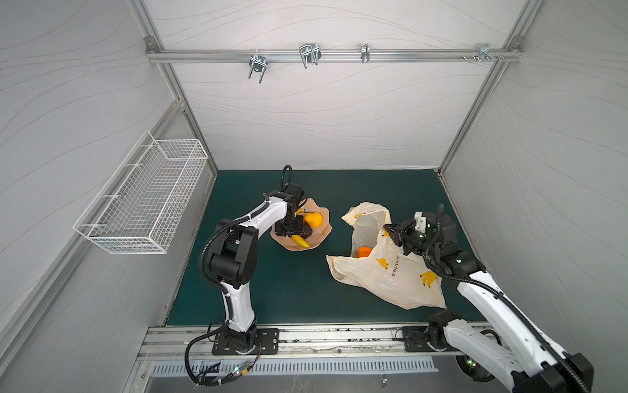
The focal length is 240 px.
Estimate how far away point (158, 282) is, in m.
0.826
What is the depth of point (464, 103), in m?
1.005
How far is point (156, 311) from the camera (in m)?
0.812
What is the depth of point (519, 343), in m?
0.437
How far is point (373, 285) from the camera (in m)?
0.730
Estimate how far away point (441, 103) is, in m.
0.999
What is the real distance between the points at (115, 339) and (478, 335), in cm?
94.4
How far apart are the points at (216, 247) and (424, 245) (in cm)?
51.9
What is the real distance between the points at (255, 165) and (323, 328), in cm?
82.3
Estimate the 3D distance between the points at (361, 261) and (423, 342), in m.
0.333
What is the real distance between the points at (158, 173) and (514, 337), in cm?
101.0
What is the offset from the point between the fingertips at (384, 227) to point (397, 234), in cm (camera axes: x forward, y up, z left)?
-9.9, -0.7, -1.1
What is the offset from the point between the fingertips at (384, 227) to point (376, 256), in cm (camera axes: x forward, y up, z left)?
-6.5, -8.0, 4.1
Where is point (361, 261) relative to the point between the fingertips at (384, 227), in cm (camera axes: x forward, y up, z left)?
-7.4, -9.0, 8.9
